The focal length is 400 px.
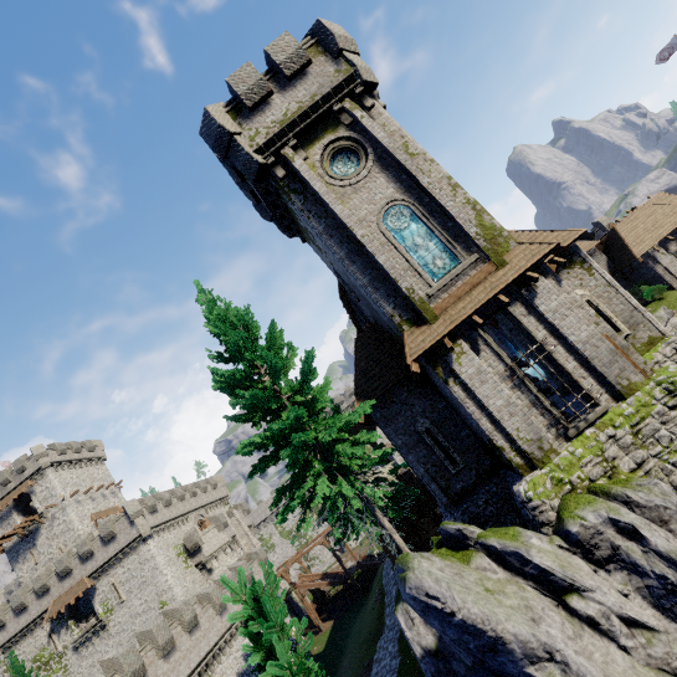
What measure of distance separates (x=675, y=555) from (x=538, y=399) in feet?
18.3

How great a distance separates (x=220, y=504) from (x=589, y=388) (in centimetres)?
5684

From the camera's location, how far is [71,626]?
138ft

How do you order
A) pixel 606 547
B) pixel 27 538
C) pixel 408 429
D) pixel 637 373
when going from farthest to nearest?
1. pixel 27 538
2. pixel 408 429
3. pixel 637 373
4. pixel 606 547

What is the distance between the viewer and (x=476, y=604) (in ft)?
35.3

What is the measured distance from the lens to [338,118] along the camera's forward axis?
17.7m

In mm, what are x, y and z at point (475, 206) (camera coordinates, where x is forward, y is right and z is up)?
(16107, 5589, 5383)

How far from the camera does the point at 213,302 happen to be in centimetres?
1591

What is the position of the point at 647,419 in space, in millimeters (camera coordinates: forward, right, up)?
(12885, 10290, -2663)

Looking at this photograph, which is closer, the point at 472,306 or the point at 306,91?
the point at 472,306

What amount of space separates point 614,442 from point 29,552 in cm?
6467

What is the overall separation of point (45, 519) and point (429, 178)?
60999mm

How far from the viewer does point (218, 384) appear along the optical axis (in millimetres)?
14640

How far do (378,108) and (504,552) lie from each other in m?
18.0

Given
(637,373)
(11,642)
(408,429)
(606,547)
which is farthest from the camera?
(11,642)

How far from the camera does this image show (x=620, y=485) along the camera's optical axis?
12.2m

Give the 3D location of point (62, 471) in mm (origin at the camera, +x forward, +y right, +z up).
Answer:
(53864, -36694, -17672)

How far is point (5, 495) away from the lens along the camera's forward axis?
51.9 meters

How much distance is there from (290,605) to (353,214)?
50921mm

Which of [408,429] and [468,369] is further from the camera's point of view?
[408,429]

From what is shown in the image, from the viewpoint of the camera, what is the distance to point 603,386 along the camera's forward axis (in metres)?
13.8

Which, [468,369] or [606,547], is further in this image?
[468,369]

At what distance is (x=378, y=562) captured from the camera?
46.3 metres
